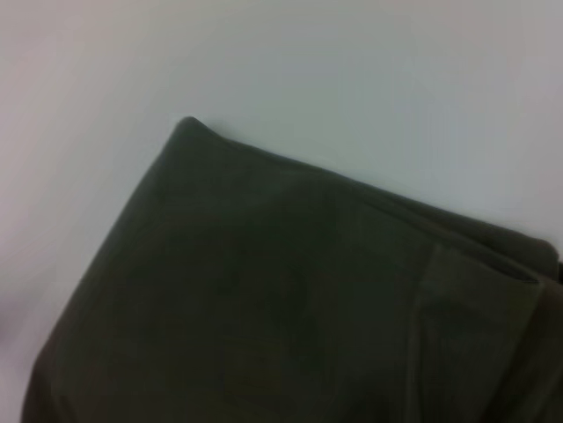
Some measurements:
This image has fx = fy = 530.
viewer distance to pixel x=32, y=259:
34 centimeters
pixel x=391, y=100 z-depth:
31 centimeters
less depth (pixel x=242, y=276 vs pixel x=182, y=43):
Pixel x=242, y=276
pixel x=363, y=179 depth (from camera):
30 centimeters
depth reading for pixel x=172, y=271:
27 centimeters
